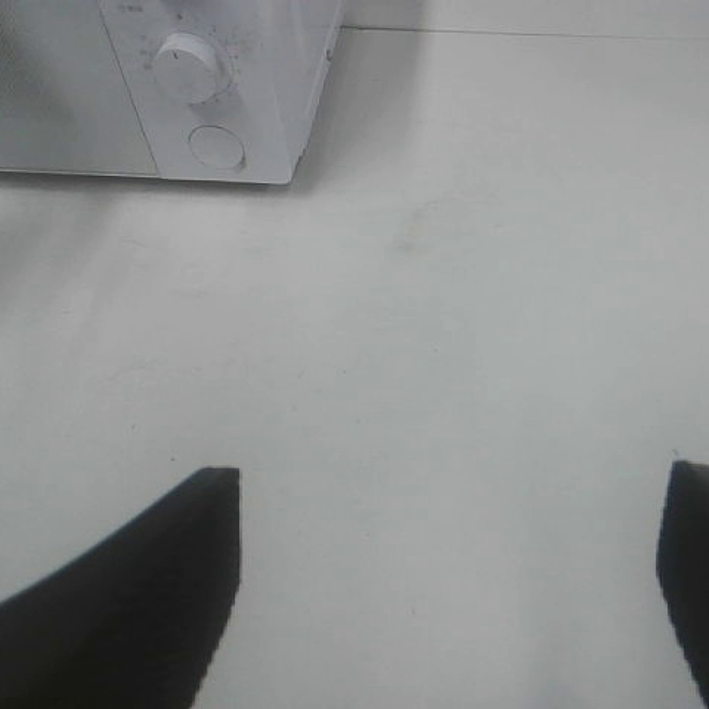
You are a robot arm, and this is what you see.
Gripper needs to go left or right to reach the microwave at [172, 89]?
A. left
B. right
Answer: A. left
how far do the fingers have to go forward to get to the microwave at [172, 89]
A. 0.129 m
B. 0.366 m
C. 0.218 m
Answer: B. 0.366 m
